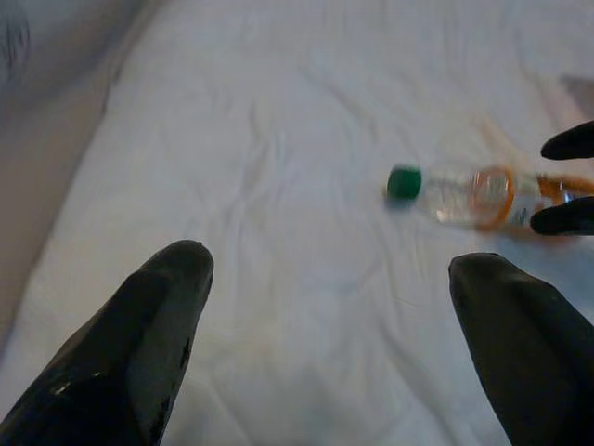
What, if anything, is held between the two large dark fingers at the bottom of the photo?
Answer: Nothing is held between them; there is only white cloth in the gap.
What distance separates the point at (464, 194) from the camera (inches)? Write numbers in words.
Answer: fourteen inches
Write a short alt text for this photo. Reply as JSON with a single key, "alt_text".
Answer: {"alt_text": "Dark gripper fingers above a wrinkled white cloth, with a clear, green-ended object lying on it"}
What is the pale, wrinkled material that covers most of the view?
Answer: It is a white cloth, which looks like a sheet.
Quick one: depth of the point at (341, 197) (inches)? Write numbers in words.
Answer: thirteen inches
